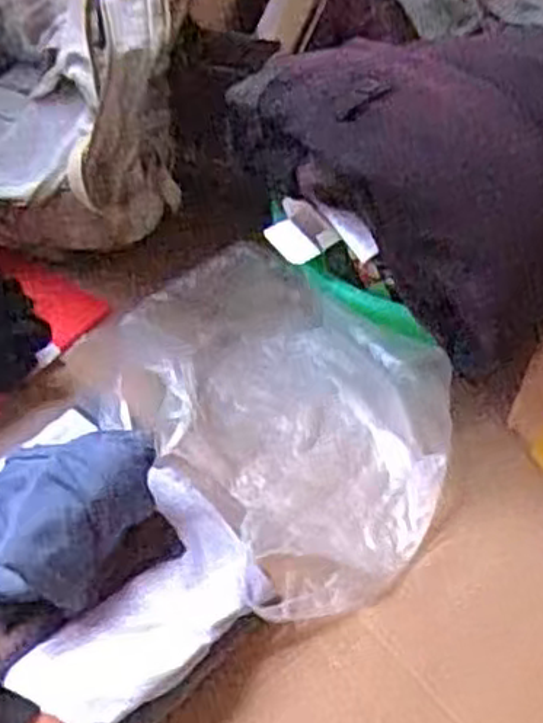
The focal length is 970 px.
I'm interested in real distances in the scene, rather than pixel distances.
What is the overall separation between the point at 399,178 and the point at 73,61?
376 mm

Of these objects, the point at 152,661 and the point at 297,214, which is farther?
the point at 297,214

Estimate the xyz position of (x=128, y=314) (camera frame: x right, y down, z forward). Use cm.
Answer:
(-15.9, -5.0, 109.2)

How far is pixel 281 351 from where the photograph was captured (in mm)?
1145

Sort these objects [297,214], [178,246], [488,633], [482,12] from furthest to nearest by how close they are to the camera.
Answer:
[482,12], [178,246], [297,214], [488,633]

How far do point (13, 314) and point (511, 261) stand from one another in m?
0.53

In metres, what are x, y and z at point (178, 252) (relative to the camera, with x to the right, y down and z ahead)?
(-0.109, -0.127, 1.159)

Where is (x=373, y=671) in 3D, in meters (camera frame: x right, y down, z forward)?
(0.094, 0.286, 0.876)

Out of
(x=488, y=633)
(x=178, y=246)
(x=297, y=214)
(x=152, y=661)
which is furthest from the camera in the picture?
(x=178, y=246)

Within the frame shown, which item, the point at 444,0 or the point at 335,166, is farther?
the point at 444,0

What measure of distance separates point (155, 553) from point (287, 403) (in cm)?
26.1

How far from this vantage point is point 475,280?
981 mm

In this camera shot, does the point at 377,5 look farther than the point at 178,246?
Yes

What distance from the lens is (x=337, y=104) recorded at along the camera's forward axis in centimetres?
94.3

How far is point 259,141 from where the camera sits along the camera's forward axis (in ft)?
3.39

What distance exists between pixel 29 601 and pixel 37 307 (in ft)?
1.32

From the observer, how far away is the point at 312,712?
2.780 ft

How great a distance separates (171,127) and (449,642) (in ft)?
2.07

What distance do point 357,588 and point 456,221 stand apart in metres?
0.37

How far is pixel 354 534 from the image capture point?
95.9cm

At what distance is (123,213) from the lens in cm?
113.9

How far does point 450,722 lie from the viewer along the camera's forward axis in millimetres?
852

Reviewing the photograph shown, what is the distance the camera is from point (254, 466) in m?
1.03
